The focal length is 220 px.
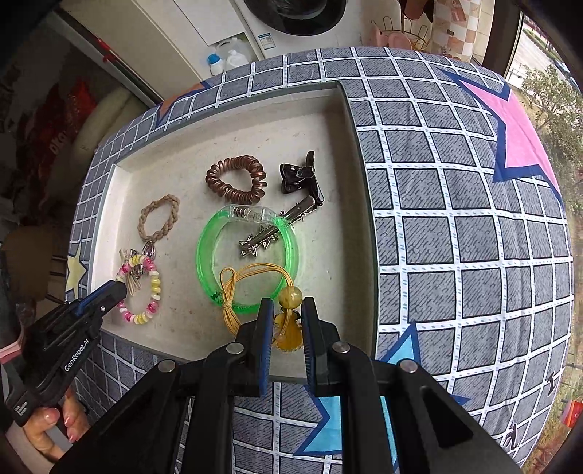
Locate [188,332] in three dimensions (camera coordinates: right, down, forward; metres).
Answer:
(-0.082, 0.070, 0.167)

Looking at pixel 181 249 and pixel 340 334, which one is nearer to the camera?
pixel 340 334

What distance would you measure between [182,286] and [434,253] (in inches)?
7.76

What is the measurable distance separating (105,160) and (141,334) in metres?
0.340

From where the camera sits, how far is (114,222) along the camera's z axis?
0.226 meters

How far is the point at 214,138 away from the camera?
202mm

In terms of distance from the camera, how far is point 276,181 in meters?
0.169

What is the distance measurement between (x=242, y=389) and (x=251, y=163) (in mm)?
143

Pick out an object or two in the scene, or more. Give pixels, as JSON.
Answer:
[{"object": "yellow cord", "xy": [233, 288]}, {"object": "green bangle", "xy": [204, 256]}]

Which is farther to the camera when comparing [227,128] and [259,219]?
[227,128]

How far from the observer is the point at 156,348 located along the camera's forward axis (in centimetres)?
17.4

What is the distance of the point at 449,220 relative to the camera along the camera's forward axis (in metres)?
0.128

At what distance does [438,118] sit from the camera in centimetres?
14.1

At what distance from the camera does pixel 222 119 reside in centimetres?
18.1

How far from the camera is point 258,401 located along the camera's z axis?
0.465ft

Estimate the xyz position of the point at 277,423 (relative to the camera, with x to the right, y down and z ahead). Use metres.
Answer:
(-0.006, 0.133, 0.134)

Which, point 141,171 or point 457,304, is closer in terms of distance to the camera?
point 457,304

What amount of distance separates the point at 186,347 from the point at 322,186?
0.170m
